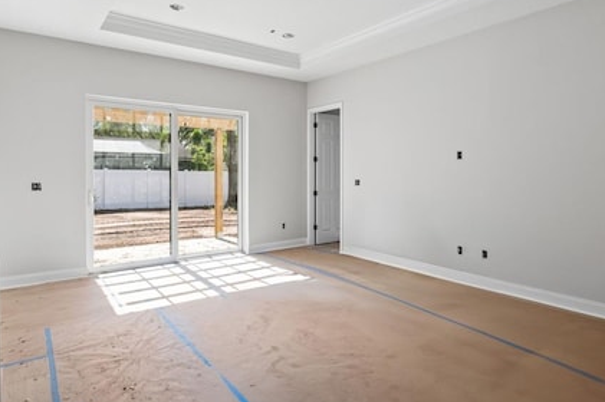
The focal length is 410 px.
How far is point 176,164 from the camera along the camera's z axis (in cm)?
588

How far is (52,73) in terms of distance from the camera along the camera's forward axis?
15.8 ft

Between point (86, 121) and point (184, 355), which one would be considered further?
point (86, 121)

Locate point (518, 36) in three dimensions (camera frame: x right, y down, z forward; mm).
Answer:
(2288, -1750, 4193)

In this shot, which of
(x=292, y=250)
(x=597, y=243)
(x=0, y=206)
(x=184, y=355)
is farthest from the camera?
(x=292, y=250)

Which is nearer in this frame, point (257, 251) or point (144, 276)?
point (144, 276)

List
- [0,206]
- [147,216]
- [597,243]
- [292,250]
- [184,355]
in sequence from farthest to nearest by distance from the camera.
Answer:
[292,250] > [147,216] > [0,206] > [597,243] > [184,355]

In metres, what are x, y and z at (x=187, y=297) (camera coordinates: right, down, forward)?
(-1.21, 1.01, 4.45)

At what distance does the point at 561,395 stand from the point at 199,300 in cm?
319

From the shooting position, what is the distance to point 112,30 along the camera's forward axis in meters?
4.54

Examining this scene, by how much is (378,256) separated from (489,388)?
346cm

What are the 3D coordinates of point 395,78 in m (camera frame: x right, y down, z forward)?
(1.30, -1.71, 5.55)

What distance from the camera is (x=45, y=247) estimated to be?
494cm

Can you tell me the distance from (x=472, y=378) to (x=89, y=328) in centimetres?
306

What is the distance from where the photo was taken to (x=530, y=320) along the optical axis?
3.73 meters

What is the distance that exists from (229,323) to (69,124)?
3.22 m

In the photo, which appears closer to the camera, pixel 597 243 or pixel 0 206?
pixel 597 243

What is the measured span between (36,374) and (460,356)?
294cm

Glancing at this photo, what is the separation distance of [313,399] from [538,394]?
4.48 ft

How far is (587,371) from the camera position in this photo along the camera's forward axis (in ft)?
9.35

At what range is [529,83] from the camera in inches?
163

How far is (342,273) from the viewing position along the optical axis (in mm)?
5436

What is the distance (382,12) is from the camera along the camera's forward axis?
4.35 m
